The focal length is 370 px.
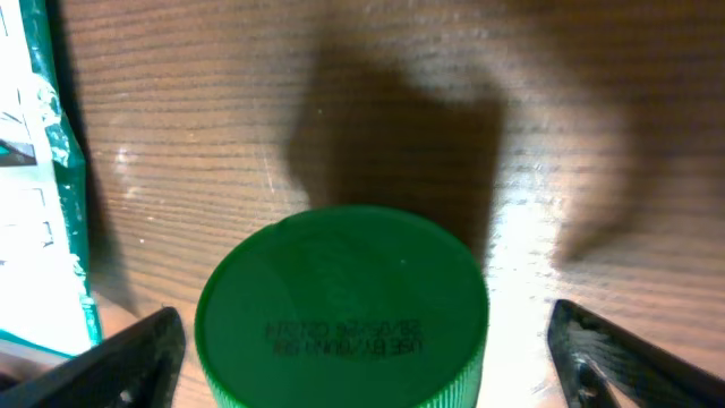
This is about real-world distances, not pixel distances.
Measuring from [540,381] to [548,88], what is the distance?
10.4 cm

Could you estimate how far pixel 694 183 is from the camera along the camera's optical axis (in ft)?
0.260

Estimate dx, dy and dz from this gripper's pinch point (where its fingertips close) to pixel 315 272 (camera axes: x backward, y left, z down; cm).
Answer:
(1.2, 1.0, -1.9)

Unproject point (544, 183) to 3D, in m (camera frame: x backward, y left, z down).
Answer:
(-0.090, -0.046, -0.005)

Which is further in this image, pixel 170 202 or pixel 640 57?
pixel 170 202

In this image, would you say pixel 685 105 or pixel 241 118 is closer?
pixel 685 105

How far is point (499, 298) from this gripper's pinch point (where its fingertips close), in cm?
4.9

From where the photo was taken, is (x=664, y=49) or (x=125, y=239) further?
(x=125, y=239)

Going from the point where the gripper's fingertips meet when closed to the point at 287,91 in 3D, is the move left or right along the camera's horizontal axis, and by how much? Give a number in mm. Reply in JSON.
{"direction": "left", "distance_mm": 19}

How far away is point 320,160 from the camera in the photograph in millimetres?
109

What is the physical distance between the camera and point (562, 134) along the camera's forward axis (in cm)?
8.3

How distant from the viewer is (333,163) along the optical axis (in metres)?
0.108

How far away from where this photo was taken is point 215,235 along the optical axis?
0.477ft

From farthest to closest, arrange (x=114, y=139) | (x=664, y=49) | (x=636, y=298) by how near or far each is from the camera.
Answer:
(x=114, y=139) > (x=636, y=298) > (x=664, y=49)

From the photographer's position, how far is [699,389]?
55mm

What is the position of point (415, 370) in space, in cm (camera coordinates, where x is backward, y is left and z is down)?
(-6.7, -1.0, 3.1)

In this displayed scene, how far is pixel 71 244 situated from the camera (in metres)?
0.152

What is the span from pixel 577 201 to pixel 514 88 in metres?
0.033

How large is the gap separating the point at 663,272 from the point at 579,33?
2.56 inches

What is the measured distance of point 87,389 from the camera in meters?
0.064

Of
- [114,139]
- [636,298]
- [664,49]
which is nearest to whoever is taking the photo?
[664,49]

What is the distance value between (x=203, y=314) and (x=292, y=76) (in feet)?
0.204

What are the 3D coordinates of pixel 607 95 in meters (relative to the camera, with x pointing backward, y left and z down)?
(-0.076, -0.052, -0.022)

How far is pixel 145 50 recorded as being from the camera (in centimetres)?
10.9

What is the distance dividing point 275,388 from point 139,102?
0.103 meters

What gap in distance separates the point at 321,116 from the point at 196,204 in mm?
68

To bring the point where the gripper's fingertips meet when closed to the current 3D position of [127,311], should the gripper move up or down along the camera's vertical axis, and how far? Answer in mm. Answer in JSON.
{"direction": "down", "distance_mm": 28}
